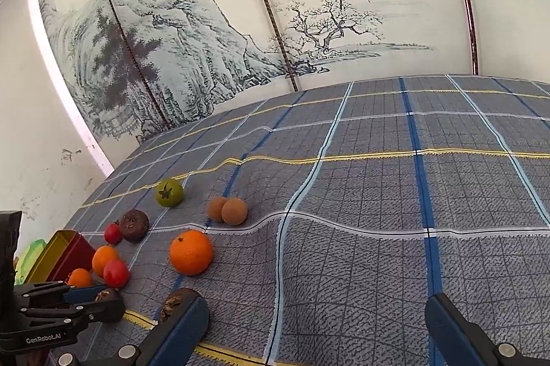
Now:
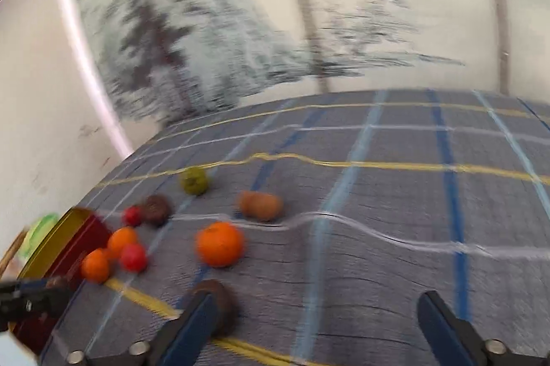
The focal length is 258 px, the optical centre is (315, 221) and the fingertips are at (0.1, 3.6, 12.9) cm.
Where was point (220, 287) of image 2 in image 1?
[191, 294]
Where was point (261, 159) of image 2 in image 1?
[232, 165]
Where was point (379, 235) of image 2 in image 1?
[344, 228]
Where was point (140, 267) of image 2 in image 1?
[122, 282]
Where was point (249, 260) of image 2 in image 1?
[219, 265]
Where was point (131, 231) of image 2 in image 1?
[112, 248]
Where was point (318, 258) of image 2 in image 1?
[285, 258]
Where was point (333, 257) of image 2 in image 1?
[298, 255]
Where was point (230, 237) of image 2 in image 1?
[200, 244]
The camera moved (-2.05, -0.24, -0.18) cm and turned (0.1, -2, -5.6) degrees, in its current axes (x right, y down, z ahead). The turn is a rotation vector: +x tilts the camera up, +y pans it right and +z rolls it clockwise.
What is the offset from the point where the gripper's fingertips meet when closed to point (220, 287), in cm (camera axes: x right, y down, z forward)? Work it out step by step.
Match in image 1: (191, 294)
Lens distortion: too large to triangulate
Depth by eye ≈ 16.3 cm
Right of the camera ≈ -6.5 cm
Down from the camera ≈ 4.5 cm
From the fingertips = (right, down, depth) − fingertips = (-6.5, 4.5, 16.3) − (0.1, 3.6, 12.9) = (-6.6, 0.9, 3.4) cm
If I closed now, would that point be between the fingertips? no
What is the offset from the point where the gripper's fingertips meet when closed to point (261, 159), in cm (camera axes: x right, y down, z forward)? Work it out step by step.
Match in image 1: (232, 165)
Lens distortion: too large to triangulate
Depth by eye ≈ 31.7 cm
Right of the camera ≈ -6.9 cm
Down from the camera ≈ -7.9 cm
From the fingertips = (right, down, depth) − fingertips = (-6.9, -7.9, 31.7) − (0.1, 3.6, 12.9) = (-7.0, -11.5, 18.8) cm
If I closed now, would that point be between the fingertips? no
